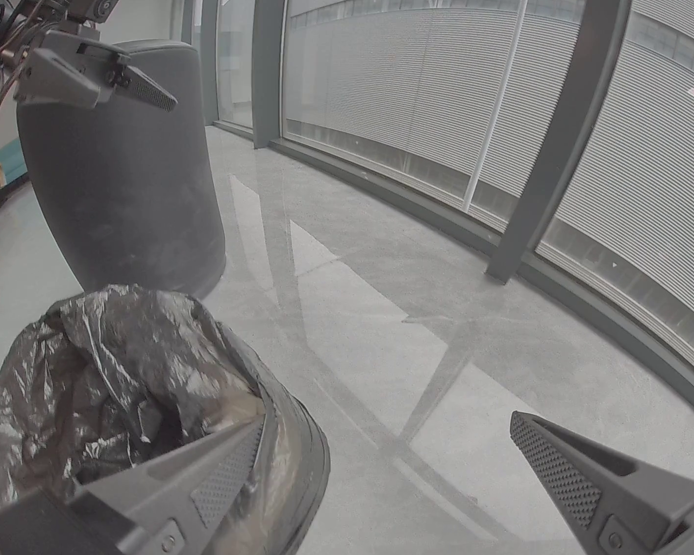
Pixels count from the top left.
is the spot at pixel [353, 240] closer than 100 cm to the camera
yes

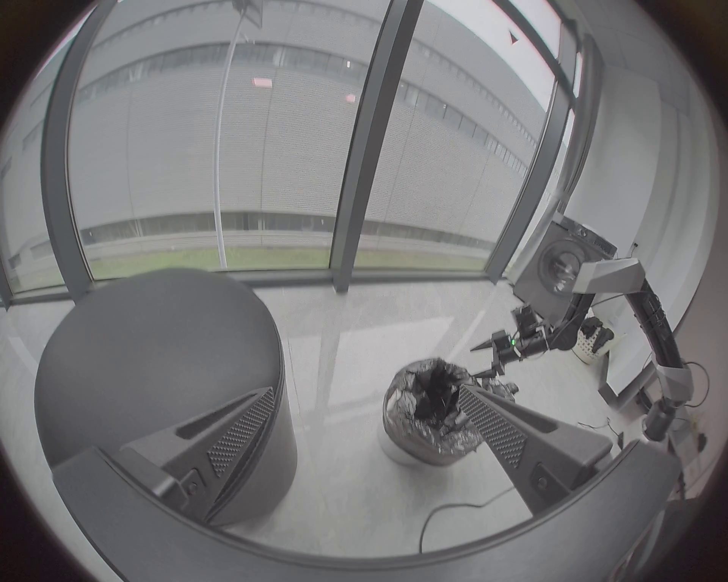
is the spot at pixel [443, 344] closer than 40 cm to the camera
no

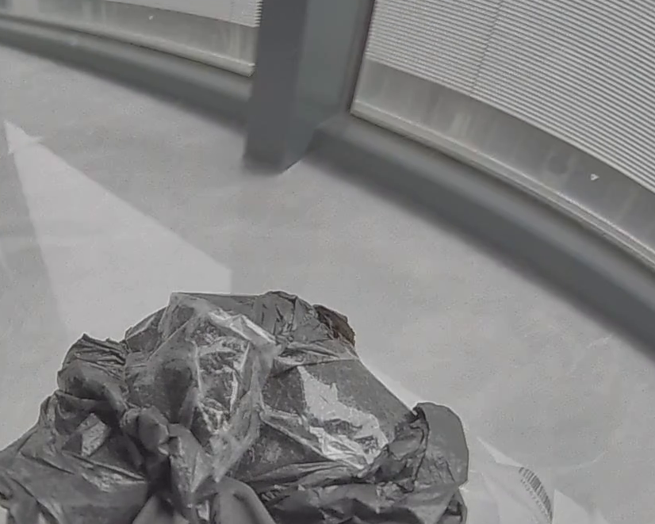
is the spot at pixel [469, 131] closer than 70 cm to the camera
yes

